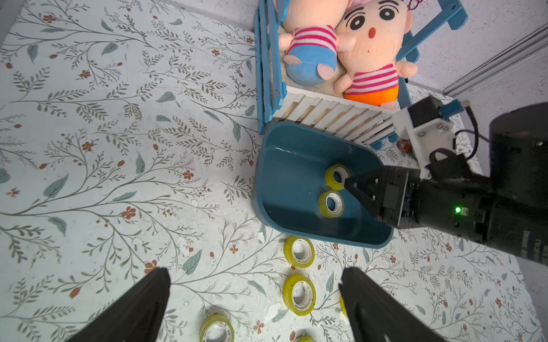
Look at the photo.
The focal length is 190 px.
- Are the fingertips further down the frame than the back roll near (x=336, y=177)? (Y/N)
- Y.
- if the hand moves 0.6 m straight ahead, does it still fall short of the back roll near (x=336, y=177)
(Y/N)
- N.
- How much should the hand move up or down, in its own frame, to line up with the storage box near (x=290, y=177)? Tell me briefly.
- Move 0.087 m down.
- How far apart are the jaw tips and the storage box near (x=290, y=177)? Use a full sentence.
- The storage box near (x=290, y=177) sits 0.272 m from the gripper's fingertips.
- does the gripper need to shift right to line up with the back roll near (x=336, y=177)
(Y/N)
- Y.
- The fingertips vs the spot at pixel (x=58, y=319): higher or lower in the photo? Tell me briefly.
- In the photo, the fingertips appear higher than the spot at pixel (x=58, y=319).
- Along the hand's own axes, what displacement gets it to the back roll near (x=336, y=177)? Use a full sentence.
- Move the gripper 0.152 m right, 0.099 m down and 0.276 m forward.
